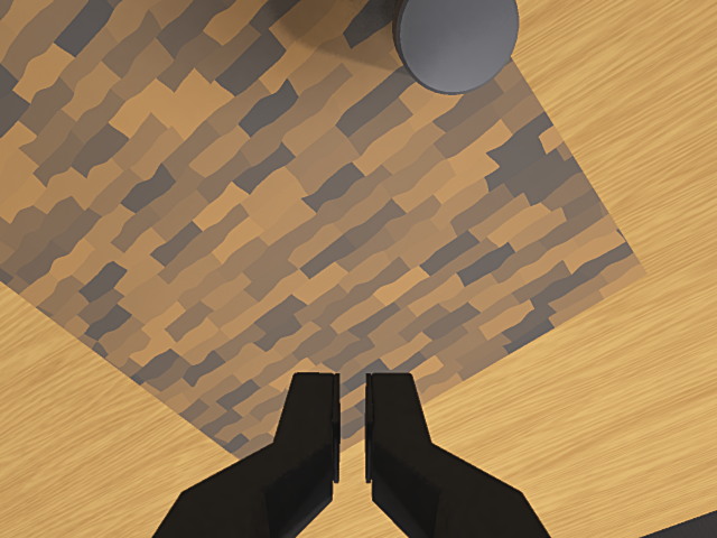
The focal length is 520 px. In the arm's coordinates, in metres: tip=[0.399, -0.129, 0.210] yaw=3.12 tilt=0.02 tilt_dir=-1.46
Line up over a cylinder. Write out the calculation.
Cylinder: pixel (455, 42)
Where the gripper would land: (354, 182)
Offset right in the image ≈ 0.036 m
Offset up in the image ≈ 0.064 m
Image right, in the arm's axes = (cos(yaw), sin(yaw)) = (cos(3.12), sin(3.12)) = (-1.000, 0.022)
Image up, in the arm's axes = (-sin(yaw), cos(yaw)) = (-0.022, -1.000)
Move = offset right · image right + offset up · image up = 0.036 · (-1.000, 0.022) + 0.064 · (-0.022, -1.000) = (-0.037, -0.063) m
Target = tip + move = (0.399, -0.129) + (-0.037, -0.063) = (0.362, -0.192) m
Length of the move = √((-0.037)² + (-0.063)²) = 0.073 m
Lined up already (within 0.02 m)? 0.073 ≥ 0.02, so no
